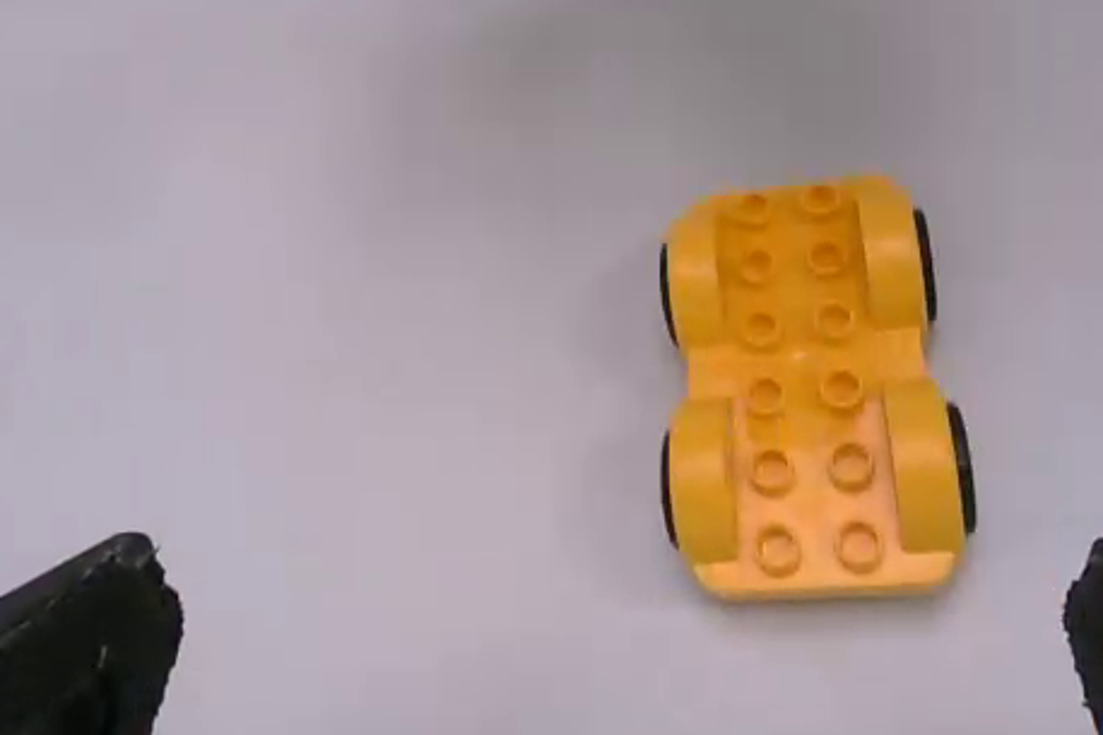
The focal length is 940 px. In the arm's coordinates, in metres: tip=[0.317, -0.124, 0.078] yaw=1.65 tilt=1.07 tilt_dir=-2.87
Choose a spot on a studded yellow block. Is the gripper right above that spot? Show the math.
Studded yellow block: pixel (815, 459)
Where the gripper would land: (813, 727)
Gap right in the image ≈ 0.010 m
Gap up in the image ≈ 0.046 m
Image right, in the arm's axes = (cos(yaw), sin(yaw)) = (cos(1.65), sin(1.65)) = (-0.079, 0.997)
Image up, in the arm's axes = (-sin(yaw), cos(yaw)) = (-0.997, -0.079)
Move = gap right × image right + gap up × image up = 0.010 × (-0.079, 0.997) + 0.046 × (-0.997, -0.079) = (-0.047, 0.006) m
Target = tip + move = (0.317, -0.124) + (-0.047, 0.006) = (0.270, -0.118) m
Length of the move = √((-0.047)² + 0.006²) = 0.047 m
Lined up (within 0.02 m)? 0.047 ≥ 0.02, so no
